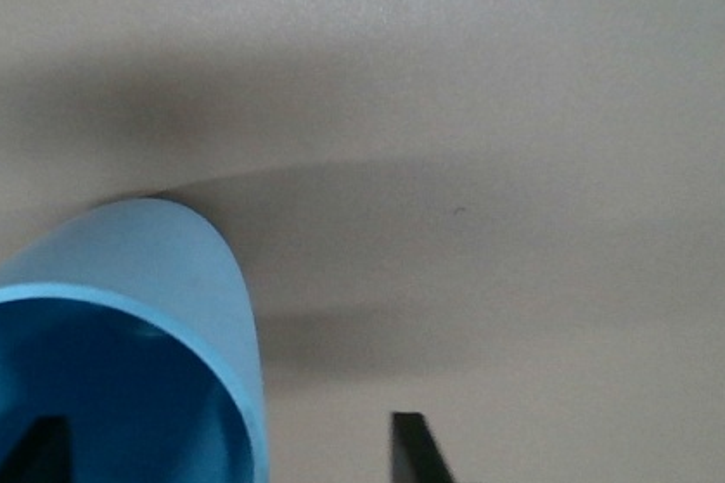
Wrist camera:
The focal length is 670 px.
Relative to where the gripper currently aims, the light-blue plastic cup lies 1.8 inches to the left and 0.2 inches up.
